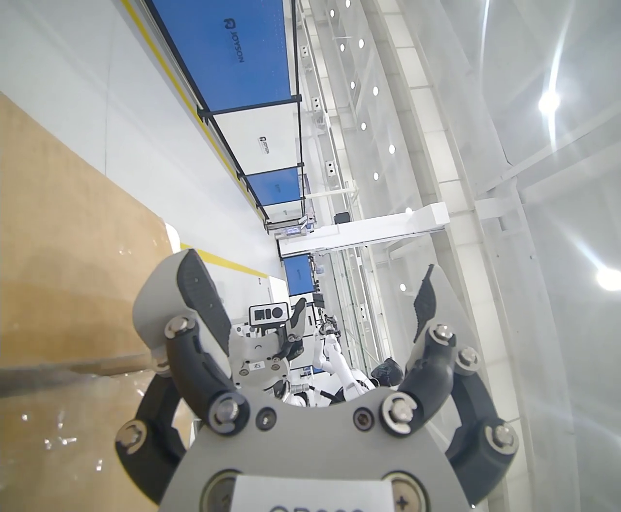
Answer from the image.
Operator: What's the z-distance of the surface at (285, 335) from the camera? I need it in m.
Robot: 0.29
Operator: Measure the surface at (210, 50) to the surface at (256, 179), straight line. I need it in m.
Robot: 2.16
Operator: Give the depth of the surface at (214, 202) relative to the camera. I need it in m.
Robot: 2.59
